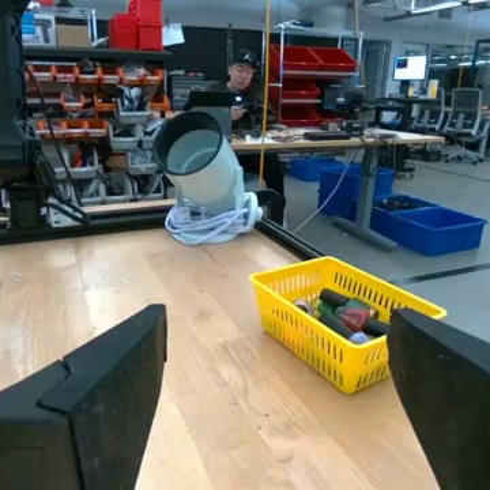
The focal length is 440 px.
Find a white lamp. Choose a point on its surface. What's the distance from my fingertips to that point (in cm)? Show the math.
Where the fingertips would meet: pixel (273, 322), depth ≈ 10.9 cm
White lamp: pixel (215, 213), depth ≈ 69.9 cm
Forward = object depth - fingertip depth = 69.9 - 10.9 = 59.0 cm
Right of the fingertips ≈ -3.5 cm
Down from the fingertips ≈ -7.2 cm
Total distance = √(forward² + right² + down²) = √(59.0² + (-3.5)² + (-7.2)²) = 59.5 cm
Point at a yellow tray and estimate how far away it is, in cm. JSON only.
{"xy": [354, 365], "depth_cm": 34.3}
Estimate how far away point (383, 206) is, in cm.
325.8
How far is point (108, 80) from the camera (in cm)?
209.5
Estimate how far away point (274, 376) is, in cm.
38.1
